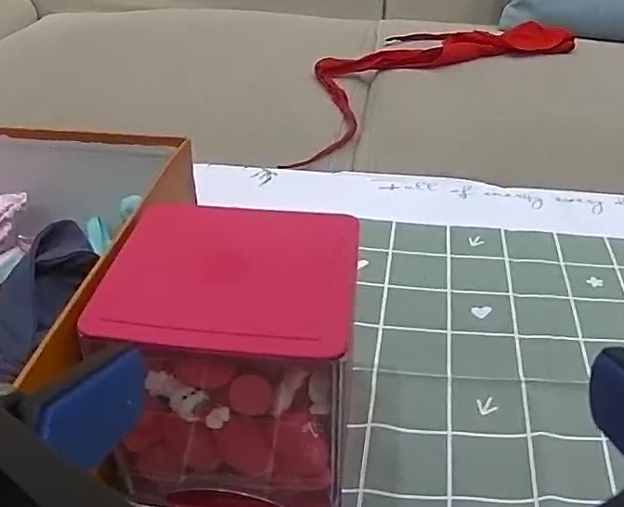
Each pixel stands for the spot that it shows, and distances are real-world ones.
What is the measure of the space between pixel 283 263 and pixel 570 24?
92.8 cm

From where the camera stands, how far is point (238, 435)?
0.313 metres

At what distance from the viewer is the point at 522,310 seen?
1.598 feet

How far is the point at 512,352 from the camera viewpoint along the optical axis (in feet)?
1.472

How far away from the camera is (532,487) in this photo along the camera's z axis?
13.83 inches

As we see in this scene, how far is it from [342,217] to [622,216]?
35.6cm

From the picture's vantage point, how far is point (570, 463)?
0.364 metres

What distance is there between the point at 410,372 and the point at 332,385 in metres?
0.154

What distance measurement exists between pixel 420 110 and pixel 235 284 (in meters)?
0.558

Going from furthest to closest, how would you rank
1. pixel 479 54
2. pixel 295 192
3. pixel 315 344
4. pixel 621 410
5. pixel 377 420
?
1. pixel 479 54
2. pixel 295 192
3. pixel 377 420
4. pixel 315 344
5. pixel 621 410

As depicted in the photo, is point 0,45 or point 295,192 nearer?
point 295,192

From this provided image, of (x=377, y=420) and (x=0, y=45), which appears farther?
(x=0, y=45)

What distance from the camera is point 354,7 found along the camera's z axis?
1.252 meters

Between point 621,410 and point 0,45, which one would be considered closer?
point 621,410

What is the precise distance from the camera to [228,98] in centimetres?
84.7

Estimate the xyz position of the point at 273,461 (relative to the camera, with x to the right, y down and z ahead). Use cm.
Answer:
(-1.9, 9.9, 32.0)

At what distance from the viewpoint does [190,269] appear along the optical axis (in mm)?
326

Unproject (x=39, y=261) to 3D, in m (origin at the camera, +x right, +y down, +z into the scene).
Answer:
(-0.174, 0.008, 0.422)

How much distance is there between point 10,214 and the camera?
0.459 meters

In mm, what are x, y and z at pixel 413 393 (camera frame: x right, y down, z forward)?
(61, 86, 419)

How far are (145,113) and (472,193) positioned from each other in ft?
1.345

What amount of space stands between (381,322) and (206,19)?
33.54 inches

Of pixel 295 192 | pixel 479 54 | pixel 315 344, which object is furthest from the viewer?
pixel 479 54
